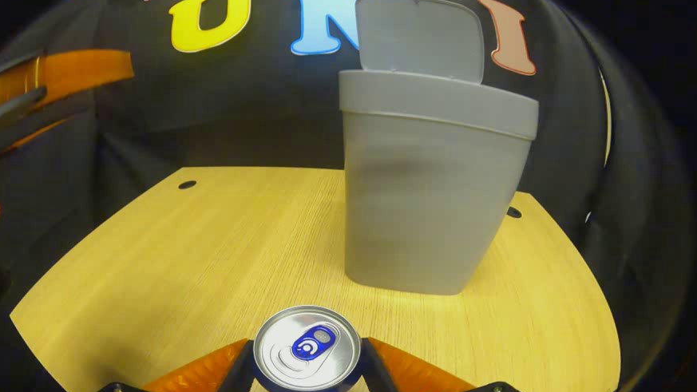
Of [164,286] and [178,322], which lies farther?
[164,286]

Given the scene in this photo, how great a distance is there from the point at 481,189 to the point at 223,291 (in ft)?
1.094

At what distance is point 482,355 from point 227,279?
0.350 meters

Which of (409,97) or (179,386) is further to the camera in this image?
(409,97)

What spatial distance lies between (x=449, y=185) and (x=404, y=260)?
0.112 meters

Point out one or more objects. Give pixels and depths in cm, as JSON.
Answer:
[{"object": "garbage bin", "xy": [428, 180], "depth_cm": 22.9}, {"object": "pop can", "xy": [307, 352], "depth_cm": 10.7}, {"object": "table", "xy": [208, 253], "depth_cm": 34.6}]

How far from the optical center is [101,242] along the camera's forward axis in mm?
341

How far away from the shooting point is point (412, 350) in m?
0.217

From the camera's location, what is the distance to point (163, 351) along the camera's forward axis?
176 millimetres

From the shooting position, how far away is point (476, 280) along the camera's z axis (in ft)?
1.045

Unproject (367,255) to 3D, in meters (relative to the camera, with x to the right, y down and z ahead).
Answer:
(0.024, 0.077, 0.287)

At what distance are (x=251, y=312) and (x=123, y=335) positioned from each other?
7.56 inches

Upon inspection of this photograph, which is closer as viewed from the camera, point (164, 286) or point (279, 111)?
point (164, 286)

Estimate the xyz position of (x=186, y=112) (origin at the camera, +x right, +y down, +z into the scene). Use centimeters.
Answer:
(-45.4, -30.3, 59.9)

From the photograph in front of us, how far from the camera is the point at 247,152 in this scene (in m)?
0.667

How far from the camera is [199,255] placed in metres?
0.340

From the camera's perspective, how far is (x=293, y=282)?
30.6 cm

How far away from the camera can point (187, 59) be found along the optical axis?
50.7cm
